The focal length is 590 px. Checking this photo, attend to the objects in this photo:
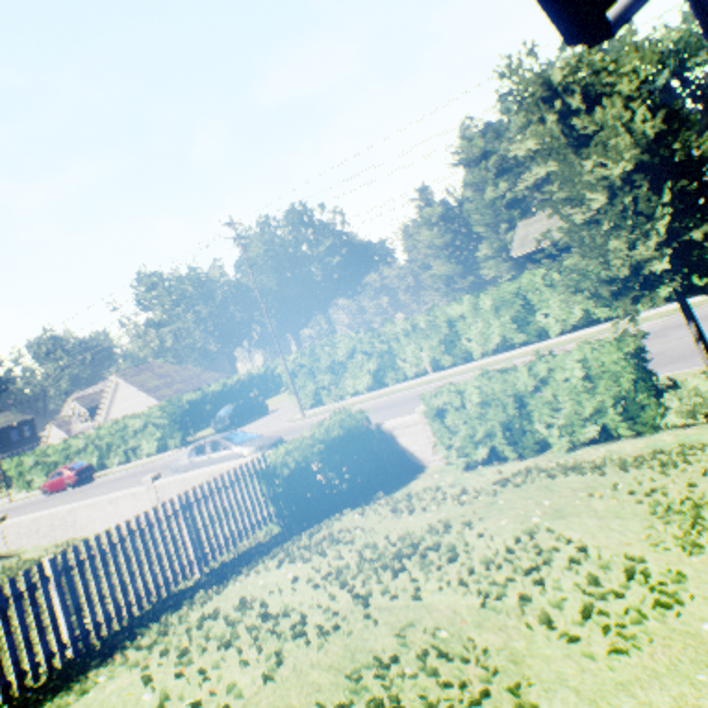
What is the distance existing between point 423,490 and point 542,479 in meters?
3.14

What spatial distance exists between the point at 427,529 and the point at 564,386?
5099mm

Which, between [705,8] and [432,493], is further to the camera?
[432,493]

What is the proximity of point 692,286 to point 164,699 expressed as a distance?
9640 mm

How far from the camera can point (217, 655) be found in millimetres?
6038

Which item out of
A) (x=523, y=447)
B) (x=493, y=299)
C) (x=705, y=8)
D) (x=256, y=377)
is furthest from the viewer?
(x=256, y=377)

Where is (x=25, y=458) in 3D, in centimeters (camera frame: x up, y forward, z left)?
(-902, 4905, 2855)

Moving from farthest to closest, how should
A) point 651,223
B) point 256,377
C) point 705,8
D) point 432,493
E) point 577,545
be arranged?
point 256,377 > point 432,493 > point 651,223 > point 577,545 > point 705,8

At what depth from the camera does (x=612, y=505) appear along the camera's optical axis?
757 cm

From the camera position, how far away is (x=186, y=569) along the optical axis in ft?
30.8

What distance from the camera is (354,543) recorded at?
887cm

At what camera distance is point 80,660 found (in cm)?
713

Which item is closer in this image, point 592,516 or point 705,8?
point 705,8

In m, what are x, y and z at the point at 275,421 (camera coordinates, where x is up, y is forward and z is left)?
(-4.00, 36.58, 5.02)

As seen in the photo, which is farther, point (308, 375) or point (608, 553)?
point (308, 375)

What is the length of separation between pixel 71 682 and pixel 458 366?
84.3ft

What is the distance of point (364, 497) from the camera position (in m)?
12.7

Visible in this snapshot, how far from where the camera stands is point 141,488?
63.4 feet

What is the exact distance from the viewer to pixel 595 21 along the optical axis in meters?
3.49

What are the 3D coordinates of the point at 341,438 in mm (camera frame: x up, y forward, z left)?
(-1849, 13826, 369)

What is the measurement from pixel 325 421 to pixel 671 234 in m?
8.33

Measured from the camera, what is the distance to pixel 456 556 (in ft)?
22.5

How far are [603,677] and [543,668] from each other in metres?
0.41
